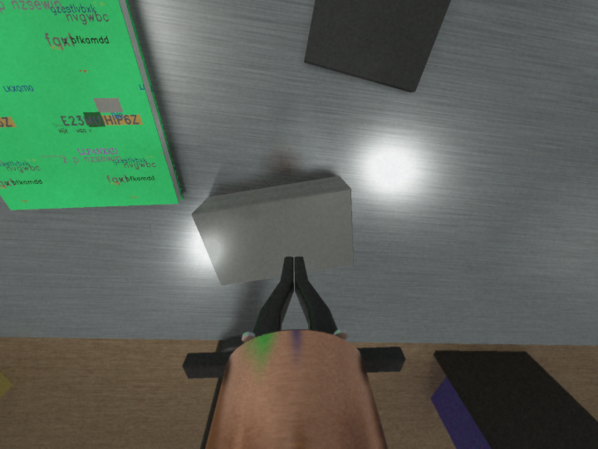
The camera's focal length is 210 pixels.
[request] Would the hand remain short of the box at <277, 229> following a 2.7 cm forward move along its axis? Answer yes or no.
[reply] yes
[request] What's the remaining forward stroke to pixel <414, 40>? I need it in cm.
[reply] 11.2
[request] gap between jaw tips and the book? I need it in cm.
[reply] 22.7
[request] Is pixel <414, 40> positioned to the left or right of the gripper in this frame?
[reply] right
